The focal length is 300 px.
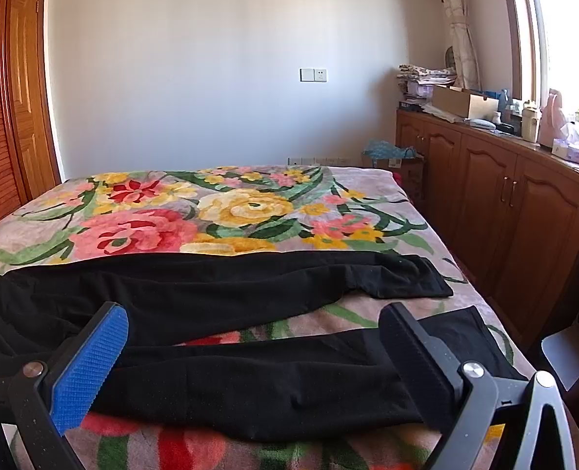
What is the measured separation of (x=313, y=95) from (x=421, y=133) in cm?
70.1

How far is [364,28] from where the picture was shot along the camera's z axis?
1.548 m

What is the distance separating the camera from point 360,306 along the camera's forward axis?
0.486 m

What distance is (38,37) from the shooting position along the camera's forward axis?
113.7 centimetres

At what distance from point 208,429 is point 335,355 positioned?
194 millimetres

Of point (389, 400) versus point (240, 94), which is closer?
point (389, 400)

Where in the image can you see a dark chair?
[577, 344]

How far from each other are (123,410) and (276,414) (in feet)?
0.606

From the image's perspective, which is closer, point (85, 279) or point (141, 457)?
point (141, 457)

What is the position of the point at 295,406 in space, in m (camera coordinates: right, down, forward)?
(0.013, 0.200, 0.312)

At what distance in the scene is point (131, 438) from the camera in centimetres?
25.6

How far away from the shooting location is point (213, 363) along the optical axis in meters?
0.345

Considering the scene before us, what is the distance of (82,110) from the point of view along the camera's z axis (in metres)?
1.561

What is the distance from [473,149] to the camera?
3.731ft

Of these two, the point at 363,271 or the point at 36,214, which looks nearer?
the point at 363,271

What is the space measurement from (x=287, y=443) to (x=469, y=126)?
1.413 meters

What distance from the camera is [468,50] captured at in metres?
1.298

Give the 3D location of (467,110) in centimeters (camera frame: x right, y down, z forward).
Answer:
(84.2, -55.3, 112.7)
